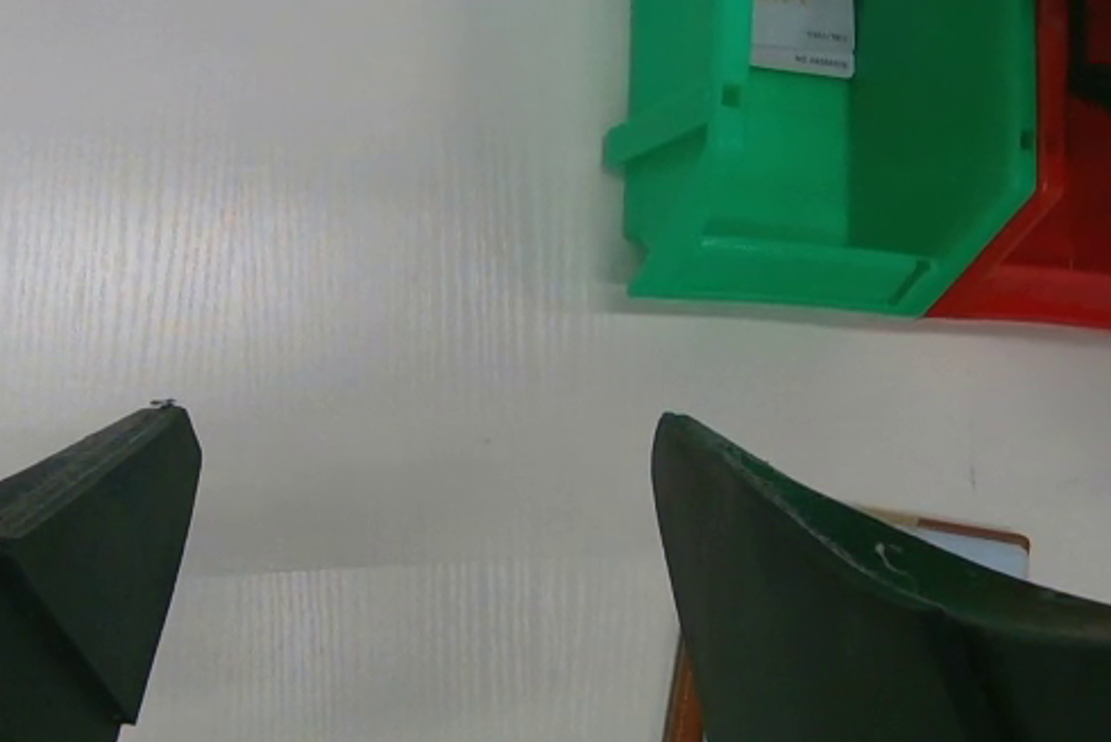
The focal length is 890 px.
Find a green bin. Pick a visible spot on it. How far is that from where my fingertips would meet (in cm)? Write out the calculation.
Where the fingertips would meet: pixel (420, 423), depth ≈ 15.0 cm
Green bin: pixel (778, 187), depth ≈ 34.8 cm
Forward = object depth - fingertip depth = 34.8 - 15.0 = 19.8 cm
Right of the fingertips ≈ 13.5 cm
Down from the fingertips ≈ -7.1 cm
Total distance = √(forward² + right² + down²) = √(19.8² + 13.5² + (-7.1)²) = 25.0 cm
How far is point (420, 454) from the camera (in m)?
0.31
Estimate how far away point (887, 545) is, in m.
0.09
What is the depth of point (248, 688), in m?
0.29
